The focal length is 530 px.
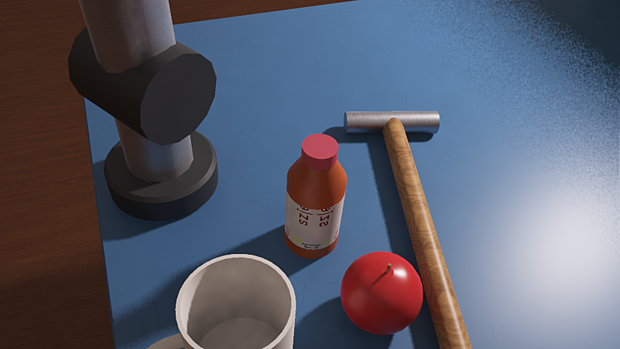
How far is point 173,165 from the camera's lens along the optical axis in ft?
1.643

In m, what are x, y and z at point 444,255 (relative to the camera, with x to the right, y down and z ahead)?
(0.131, 0.079, 0.512)

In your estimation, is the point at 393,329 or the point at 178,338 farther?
the point at 393,329

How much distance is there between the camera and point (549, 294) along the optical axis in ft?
1.603

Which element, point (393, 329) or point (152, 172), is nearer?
point (393, 329)

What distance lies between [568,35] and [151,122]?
67.8 centimetres

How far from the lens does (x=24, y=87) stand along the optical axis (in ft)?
6.283

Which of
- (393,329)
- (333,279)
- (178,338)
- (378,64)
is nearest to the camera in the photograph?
(178,338)

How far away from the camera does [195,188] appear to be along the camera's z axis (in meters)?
0.509

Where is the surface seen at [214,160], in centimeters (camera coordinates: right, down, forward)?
(-9.7, -1.4, 53.7)

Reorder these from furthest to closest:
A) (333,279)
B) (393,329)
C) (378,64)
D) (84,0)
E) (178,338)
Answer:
(378,64)
(333,279)
(393,329)
(84,0)
(178,338)

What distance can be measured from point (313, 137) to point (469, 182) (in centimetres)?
23.1

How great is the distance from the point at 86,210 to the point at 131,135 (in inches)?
47.17

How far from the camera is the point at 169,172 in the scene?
0.505m

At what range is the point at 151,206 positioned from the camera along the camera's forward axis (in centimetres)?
49.9

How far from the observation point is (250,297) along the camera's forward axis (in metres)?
0.424

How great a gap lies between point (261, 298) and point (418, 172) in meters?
0.253

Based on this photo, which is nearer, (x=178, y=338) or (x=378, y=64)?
(x=178, y=338)

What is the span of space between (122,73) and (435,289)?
317 mm

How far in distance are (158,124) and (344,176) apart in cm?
16.1

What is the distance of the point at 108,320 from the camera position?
4.310ft

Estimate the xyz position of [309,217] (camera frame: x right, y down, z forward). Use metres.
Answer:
(0.000, 0.037, 0.455)

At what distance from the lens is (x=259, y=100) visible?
25.96 inches
